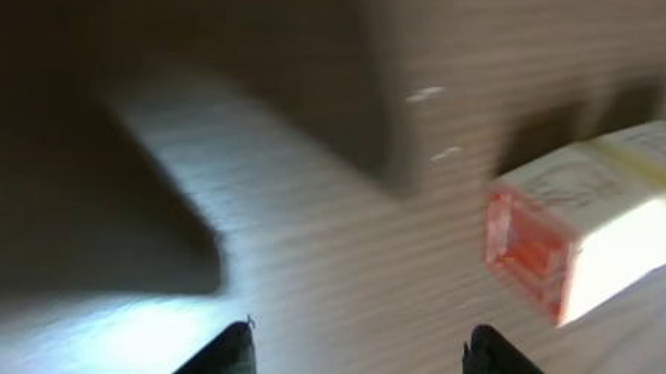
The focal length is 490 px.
In reality, the whitish block at (578,219) is 4.6 cm wide.
By my estimate, the whitish block at (578,219) is 11.1 cm from the camera.
